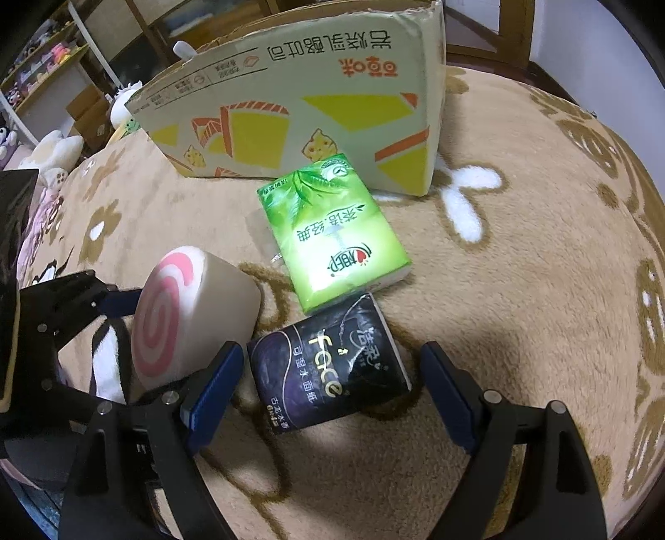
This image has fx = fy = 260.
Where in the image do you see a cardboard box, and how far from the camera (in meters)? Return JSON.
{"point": [299, 104], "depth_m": 0.109}
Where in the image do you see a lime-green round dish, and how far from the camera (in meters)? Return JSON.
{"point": null, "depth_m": null}
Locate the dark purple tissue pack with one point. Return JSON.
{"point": [328, 366]}
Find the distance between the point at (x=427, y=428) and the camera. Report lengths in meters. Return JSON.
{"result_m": 0.098}
